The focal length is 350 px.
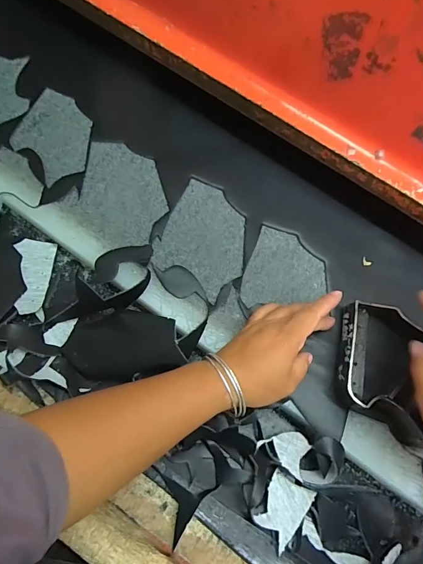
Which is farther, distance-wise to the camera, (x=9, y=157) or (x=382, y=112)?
(x=9, y=157)

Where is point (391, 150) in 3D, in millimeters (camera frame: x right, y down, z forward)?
(180, -129, 386)

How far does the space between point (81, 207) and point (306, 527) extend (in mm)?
438

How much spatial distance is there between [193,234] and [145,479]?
0.279m

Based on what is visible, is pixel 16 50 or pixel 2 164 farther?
pixel 16 50

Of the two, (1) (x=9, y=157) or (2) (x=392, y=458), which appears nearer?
(2) (x=392, y=458)

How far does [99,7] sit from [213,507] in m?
0.578

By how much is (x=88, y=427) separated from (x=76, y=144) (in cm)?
35.7

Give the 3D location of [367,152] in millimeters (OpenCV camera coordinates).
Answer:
(160, -132, 396)

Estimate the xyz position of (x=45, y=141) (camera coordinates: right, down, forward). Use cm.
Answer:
(-21.4, -17.6, 45.8)

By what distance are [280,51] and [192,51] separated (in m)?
0.111

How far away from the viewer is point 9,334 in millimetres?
365

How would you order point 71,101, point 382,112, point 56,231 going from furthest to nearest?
point 71,101, point 56,231, point 382,112

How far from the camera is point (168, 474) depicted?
347 mm

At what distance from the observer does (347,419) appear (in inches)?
14.56

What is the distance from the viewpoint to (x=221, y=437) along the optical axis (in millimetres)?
372

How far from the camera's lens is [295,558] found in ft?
1.090

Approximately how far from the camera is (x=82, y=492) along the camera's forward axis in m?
0.240

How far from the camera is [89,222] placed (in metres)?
0.424

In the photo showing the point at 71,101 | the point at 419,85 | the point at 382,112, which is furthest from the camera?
the point at 71,101

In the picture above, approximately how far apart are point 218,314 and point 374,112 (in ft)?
0.816

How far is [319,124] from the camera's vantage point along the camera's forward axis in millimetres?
405

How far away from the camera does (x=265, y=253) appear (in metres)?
0.429
